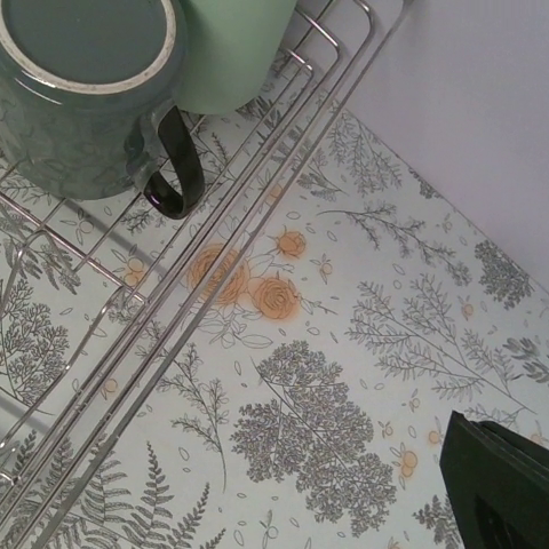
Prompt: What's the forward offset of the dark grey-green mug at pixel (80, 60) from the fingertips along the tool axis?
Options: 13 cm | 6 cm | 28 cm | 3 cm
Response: 13 cm

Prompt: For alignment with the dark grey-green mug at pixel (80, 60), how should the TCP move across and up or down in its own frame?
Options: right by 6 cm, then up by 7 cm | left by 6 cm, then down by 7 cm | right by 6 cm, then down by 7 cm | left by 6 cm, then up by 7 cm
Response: left by 6 cm, then up by 7 cm

